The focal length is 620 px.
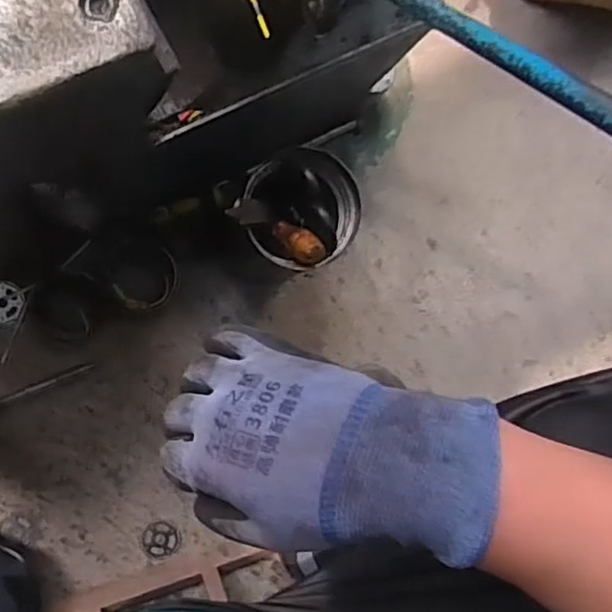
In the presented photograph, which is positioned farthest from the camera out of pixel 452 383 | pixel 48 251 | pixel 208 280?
pixel 452 383

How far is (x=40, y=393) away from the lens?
2.309ft

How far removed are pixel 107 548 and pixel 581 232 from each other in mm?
708

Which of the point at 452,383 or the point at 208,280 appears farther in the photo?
the point at 452,383

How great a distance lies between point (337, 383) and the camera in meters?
0.305

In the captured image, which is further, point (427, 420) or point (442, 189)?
point (442, 189)

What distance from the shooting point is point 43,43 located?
30.9 centimetres

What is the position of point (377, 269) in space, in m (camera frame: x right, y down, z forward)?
(0.080, -0.042, 0.834)

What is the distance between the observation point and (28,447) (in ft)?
2.278

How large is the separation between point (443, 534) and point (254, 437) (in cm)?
8.8

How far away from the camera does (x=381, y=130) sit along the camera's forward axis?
2.752ft

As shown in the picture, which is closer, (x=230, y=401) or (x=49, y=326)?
(x=230, y=401)

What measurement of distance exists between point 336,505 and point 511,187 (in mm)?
702

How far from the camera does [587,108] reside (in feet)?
0.933

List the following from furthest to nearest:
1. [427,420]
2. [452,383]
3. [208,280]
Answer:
[452,383]
[208,280]
[427,420]

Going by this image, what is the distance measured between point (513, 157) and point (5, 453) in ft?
2.438

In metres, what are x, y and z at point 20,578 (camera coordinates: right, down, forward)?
(-0.318, 0.306, 0.628)

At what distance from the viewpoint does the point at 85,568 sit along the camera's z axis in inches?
28.00

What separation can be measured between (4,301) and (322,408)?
21.11 inches

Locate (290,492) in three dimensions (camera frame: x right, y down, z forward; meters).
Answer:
(-0.009, 0.085, 0.283)

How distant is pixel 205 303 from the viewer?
0.775 meters

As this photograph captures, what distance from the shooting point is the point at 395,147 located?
858 mm

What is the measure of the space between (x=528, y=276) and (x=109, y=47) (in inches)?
27.36
